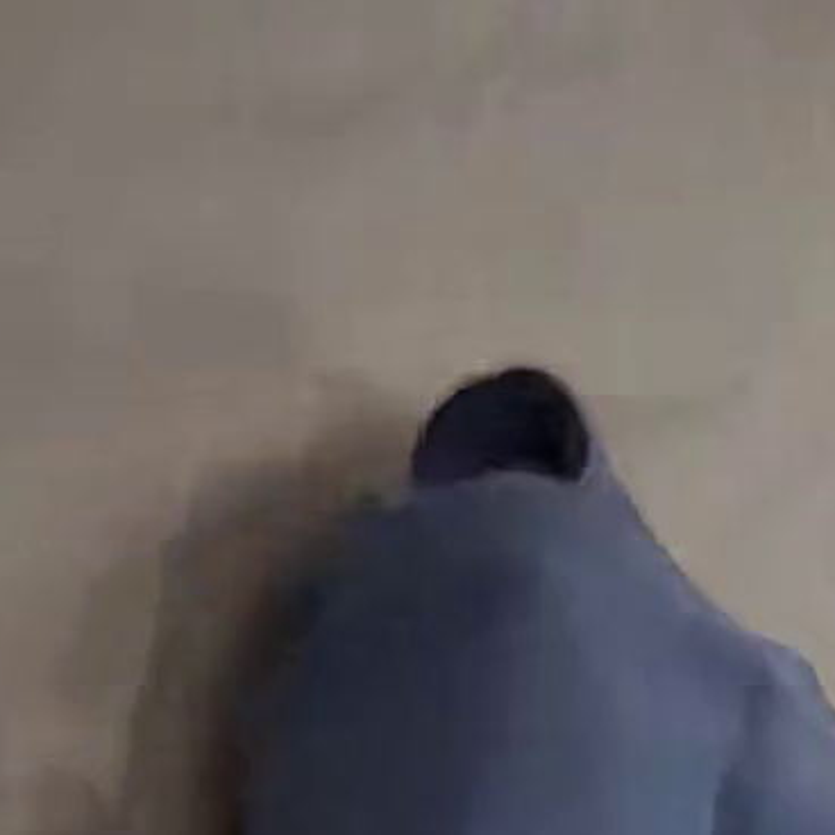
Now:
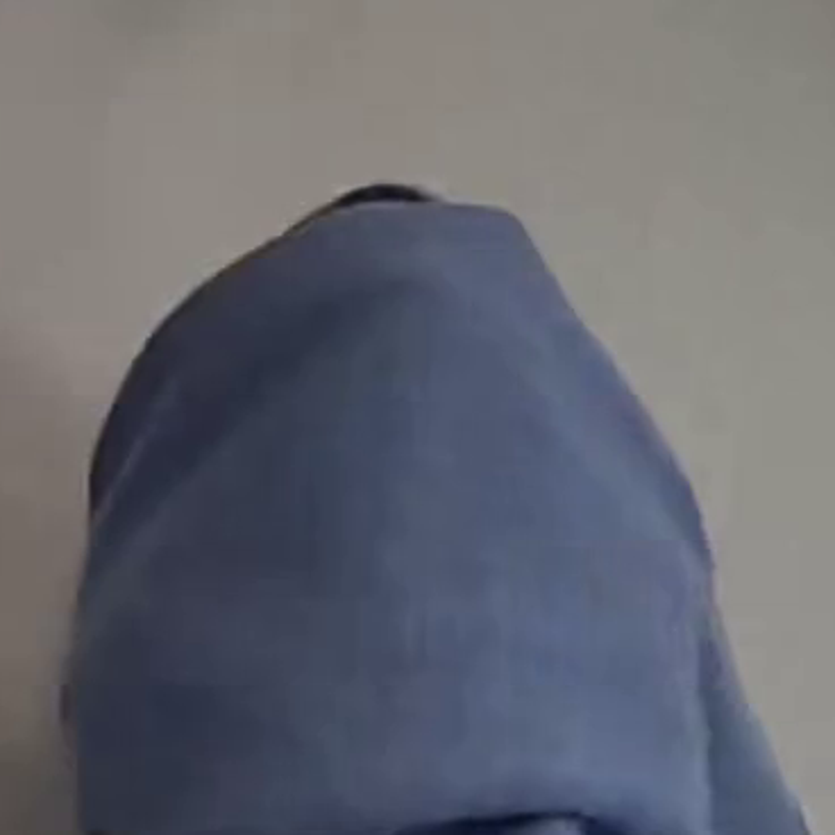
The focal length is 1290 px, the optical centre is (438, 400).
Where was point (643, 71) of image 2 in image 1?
out of view
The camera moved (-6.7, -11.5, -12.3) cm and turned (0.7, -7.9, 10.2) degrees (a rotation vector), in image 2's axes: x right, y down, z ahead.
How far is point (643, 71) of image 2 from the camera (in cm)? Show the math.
In image 1: out of view, so can't triangulate
Depth ≈ 50.7 cm
